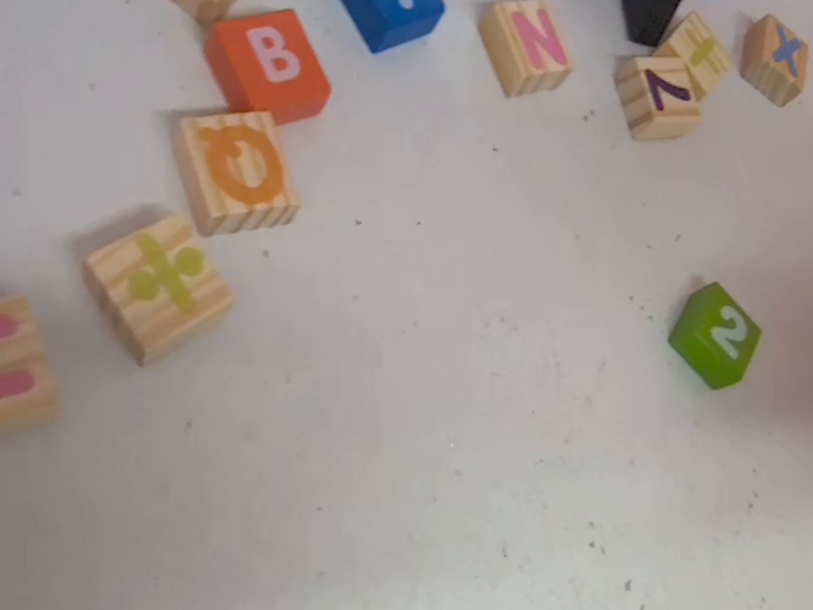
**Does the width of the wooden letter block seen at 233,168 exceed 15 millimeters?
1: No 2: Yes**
2

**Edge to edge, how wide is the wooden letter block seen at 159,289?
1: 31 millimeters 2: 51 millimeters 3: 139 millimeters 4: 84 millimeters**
1

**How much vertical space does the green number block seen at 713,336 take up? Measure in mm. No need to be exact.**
15 millimeters

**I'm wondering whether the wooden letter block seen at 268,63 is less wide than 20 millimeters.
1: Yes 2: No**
2

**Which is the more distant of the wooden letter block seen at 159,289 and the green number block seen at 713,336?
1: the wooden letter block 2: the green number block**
2

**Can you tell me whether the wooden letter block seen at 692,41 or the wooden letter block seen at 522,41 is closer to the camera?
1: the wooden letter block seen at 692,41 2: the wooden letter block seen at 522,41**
2

